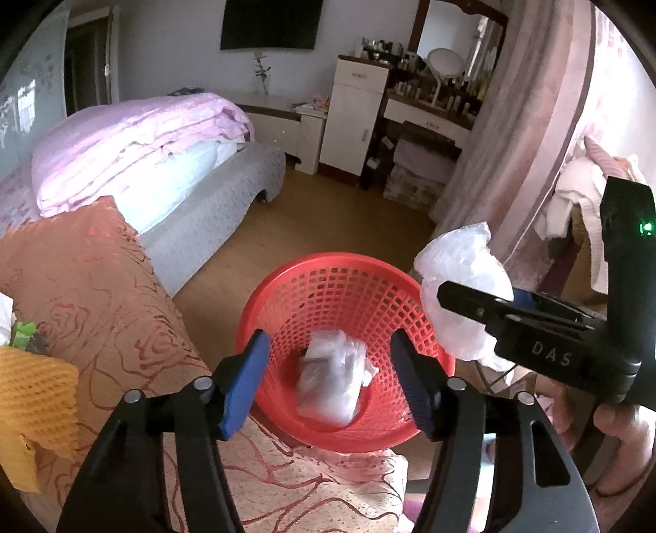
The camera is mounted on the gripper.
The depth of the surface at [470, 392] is 6.6 centimetres.
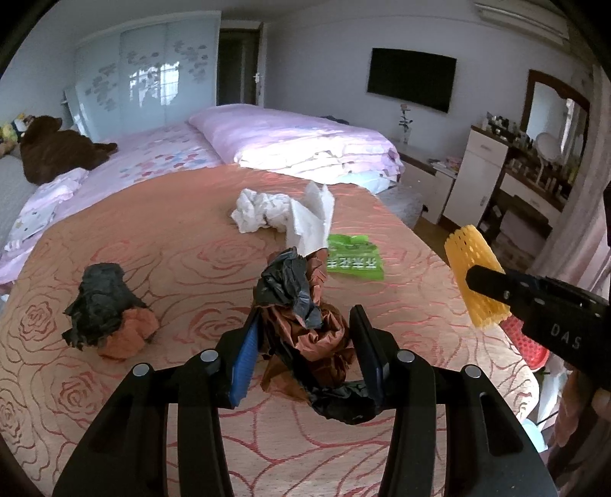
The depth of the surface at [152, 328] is 13.0 centimetres.
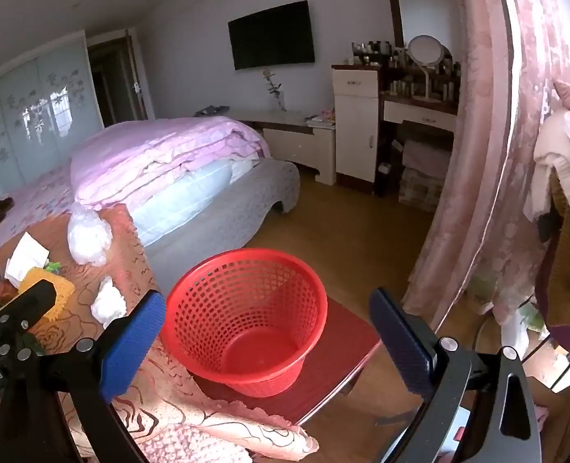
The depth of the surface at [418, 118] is 105.9 centimetres.
